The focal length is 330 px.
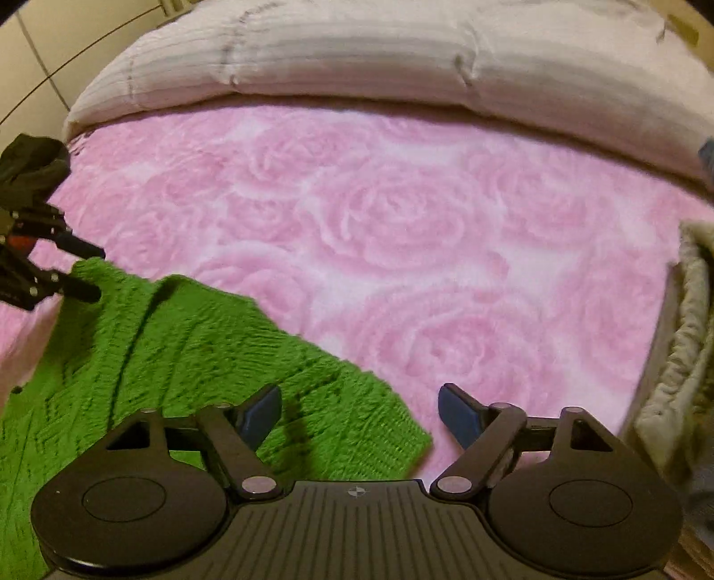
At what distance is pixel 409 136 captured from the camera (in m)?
0.289

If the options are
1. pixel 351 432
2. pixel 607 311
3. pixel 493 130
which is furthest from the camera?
pixel 493 130

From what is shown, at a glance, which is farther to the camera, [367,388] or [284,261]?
[284,261]

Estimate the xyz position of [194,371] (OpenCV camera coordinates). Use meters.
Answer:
(-0.096, 0.036, 0.183)

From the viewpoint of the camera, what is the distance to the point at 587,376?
0.163m

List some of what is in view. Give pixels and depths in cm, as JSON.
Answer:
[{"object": "plush pink blanket", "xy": [400, 223], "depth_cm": 23.8}, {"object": "striped pale quilt", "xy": [357, 54], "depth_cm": 27.6}]

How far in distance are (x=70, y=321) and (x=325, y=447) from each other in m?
0.240

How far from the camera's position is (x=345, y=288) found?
0.714 feet

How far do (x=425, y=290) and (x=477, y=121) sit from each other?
0.219 meters

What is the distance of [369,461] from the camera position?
0.144 meters

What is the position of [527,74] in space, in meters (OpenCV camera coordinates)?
(0.158, -0.218, 0.220)

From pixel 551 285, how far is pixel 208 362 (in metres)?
0.222

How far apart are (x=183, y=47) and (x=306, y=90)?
24.2cm

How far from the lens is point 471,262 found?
21.4 cm

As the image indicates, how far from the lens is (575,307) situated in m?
0.185

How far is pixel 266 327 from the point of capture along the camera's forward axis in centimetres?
19.4

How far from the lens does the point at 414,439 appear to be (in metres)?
0.152

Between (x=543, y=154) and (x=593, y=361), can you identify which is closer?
(x=593, y=361)
